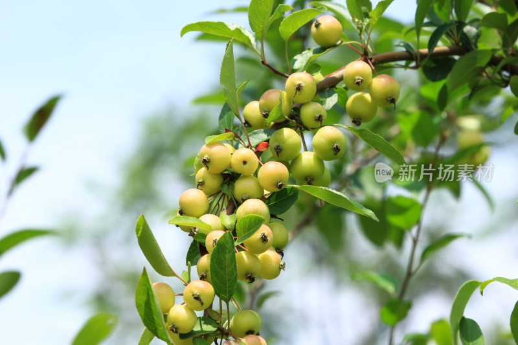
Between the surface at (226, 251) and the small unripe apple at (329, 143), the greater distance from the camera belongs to the small unripe apple at (329, 143).
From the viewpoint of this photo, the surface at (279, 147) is 386mm away.
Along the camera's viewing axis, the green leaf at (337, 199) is 371mm out.
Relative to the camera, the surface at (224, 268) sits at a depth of 342mm.
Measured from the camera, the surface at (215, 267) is 342mm away.
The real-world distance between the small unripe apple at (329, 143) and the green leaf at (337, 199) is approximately 37mm.
